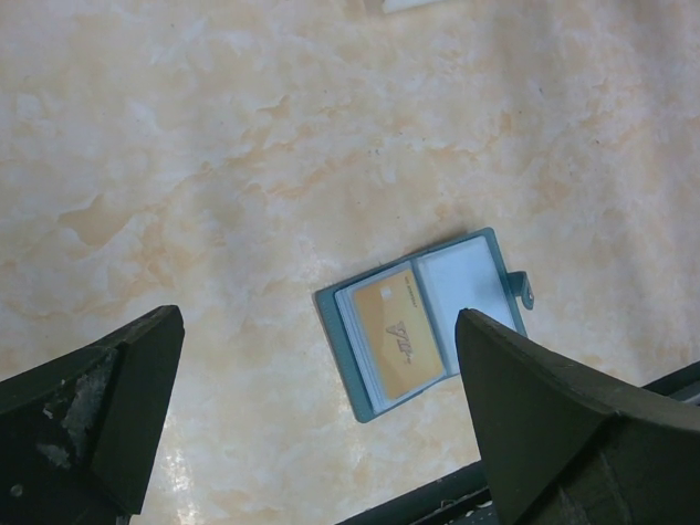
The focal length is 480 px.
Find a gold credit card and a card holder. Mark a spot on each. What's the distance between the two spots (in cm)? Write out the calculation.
Gold credit card: pixel (403, 347), depth ≈ 36.0 cm
Card holder: pixel (455, 275), depth ≈ 37.4 cm
Difference in the image plane ≈ 6.9 cm
Depth difference = 37.4 − 36.0 = 1.4 cm
Total distance = √(difference in the image plane² + depth difference²) = √(6.9² + 1.4²) = 7.0 cm
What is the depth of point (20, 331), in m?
0.28
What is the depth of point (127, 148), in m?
0.31
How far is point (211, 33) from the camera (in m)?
0.34
